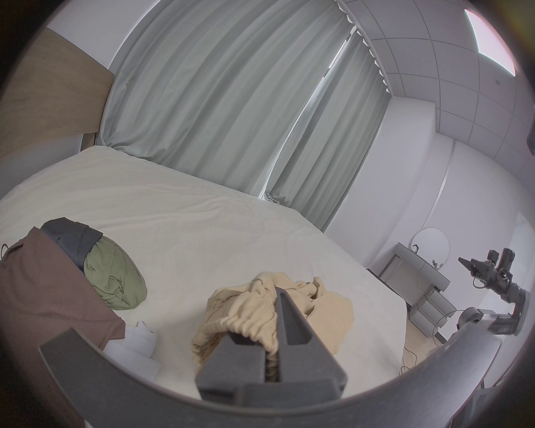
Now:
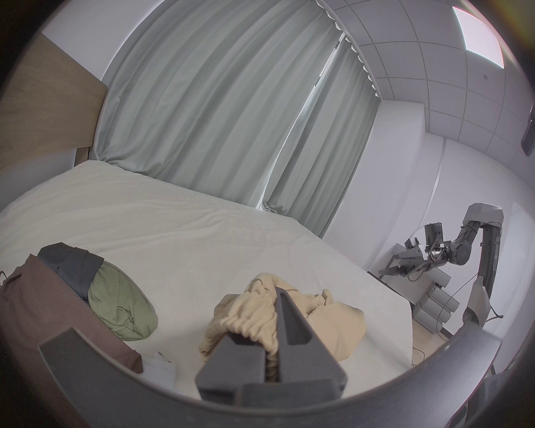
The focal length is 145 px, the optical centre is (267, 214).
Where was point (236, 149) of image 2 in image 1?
[240, 138]
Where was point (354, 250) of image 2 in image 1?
[355, 246]
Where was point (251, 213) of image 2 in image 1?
[253, 202]
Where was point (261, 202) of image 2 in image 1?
[264, 192]
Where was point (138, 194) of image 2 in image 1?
[142, 178]
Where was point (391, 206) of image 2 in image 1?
[395, 205]
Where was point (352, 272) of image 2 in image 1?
[350, 267]
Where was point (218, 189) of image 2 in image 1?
[221, 176]
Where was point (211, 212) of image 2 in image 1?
[211, 198]
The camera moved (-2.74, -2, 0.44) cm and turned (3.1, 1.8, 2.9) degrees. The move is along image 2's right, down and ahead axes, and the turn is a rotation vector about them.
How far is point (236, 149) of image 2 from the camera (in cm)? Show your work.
Match in image 1: (240, 138)
Lens distortion: too large to triangulate
Estimated depth: about 107.3 cm
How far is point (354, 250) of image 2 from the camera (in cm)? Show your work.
Match in image 1: (355, 246)
Lens distortion: too large to triangulate
Estimated depth: about 187.9 cm
